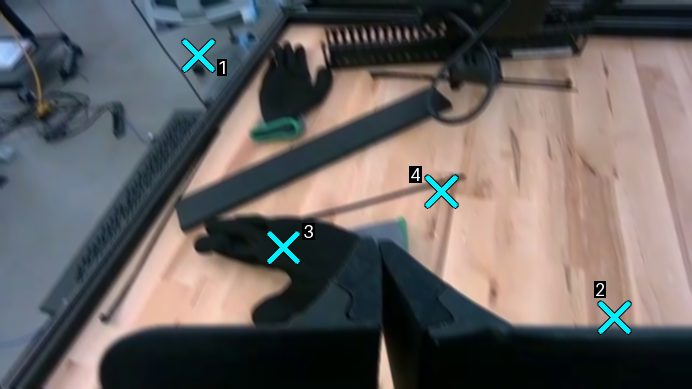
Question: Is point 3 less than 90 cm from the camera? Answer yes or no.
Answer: yes

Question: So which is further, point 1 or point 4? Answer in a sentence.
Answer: From the camera's viewpoint, the farther of point 1 and point 4 is point 1.

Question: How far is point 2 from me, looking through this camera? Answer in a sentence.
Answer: The range from the camera to point 2 is 31.9 cm.

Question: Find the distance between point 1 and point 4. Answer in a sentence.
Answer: The 3D distance between point 1 and point 4 comes to 236.9 cm.

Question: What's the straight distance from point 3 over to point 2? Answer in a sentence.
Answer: Taking depth into account, point 3 and point 2 are 32.5 cm apart.

